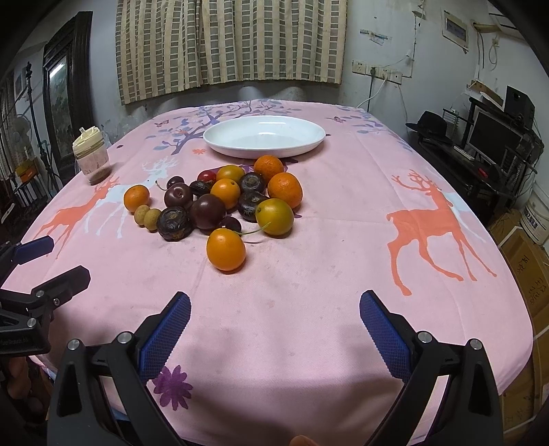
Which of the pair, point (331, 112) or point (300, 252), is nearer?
point (300, 252)

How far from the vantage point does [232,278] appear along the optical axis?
0.605ft

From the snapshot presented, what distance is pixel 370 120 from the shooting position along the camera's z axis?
1.913ft

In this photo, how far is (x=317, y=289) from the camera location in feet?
0.576

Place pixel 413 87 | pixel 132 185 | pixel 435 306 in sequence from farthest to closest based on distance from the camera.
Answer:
pixel 413 87
pixel 132 185
pixel 435 306

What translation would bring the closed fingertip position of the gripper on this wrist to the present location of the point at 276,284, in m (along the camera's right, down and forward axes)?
(-0.001, 0.008, 0.051)

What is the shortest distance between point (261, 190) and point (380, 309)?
21.8 centimetres

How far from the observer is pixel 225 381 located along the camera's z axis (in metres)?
0.118

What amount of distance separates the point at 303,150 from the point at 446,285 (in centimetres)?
30.1

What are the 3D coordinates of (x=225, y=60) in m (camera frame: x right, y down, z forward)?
(-0.270, -0.924, 0.824)

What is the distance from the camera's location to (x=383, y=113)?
107.7cm

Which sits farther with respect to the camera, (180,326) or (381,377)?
(381,377)

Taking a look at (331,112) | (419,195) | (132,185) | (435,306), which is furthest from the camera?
(331,112)

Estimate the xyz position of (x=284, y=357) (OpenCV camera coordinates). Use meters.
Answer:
(0.006, 0.088, 0.133)

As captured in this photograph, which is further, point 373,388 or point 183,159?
point 183,159

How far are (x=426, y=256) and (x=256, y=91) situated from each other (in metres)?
1.270

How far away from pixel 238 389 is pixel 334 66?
1285mm

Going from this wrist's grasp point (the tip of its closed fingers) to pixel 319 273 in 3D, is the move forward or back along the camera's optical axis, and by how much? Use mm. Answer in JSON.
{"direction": "forward", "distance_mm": 59}

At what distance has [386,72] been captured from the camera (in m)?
0.894

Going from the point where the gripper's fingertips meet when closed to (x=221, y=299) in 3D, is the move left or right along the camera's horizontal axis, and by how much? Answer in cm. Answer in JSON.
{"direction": "left", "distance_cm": 4.7}

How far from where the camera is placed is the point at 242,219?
0.248m

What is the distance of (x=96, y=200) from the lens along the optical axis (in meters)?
0.288

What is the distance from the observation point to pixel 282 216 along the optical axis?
207 mm

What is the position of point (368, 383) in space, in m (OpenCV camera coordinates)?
(0.067, 0.108, 0.113)

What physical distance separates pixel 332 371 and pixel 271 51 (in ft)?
4.260

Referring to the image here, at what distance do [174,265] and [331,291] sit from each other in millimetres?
153

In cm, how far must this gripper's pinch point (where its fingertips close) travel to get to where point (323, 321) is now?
5.4
